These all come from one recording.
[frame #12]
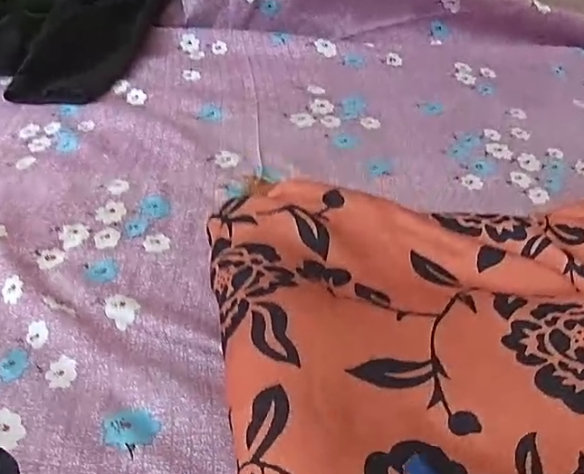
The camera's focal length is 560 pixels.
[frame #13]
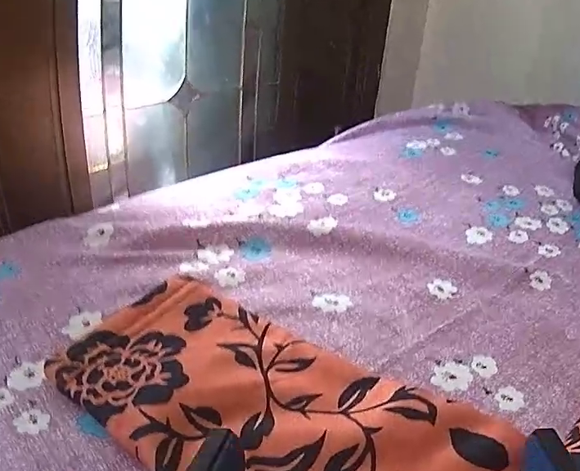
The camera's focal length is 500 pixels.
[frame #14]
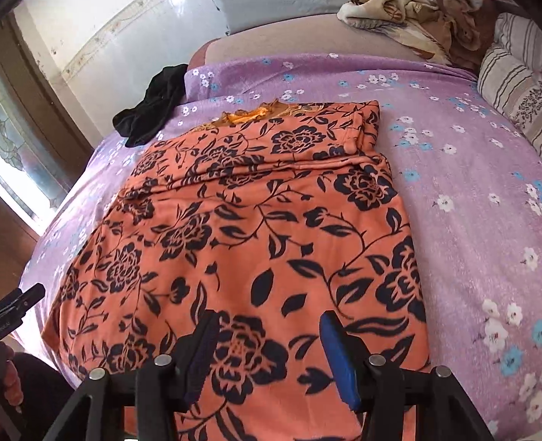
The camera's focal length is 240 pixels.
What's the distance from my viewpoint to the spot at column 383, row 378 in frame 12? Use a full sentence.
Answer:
The camera's distance to the spot at column 383, row 378 in frame 12 comes out to 201 mm.
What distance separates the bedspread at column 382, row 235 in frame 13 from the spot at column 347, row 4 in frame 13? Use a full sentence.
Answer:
Measured point to point, the bedspread at column 382, row 235 in frame 13 and the spot at column 347, row 4 in frame 13 are 669 mm apart.
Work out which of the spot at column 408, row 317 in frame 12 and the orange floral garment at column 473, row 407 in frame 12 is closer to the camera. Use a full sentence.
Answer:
Of the spot at column 408, row 317 in frame 12 and the orange floral garment at column 473, row 407 in frame 12, nearest the camera position is the orange floral garment at column 473, row 407 in frame 12.
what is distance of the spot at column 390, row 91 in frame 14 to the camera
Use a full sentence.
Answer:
The camera is separated from the spot at column 390, row 91 in frame 14 by 405 mm.
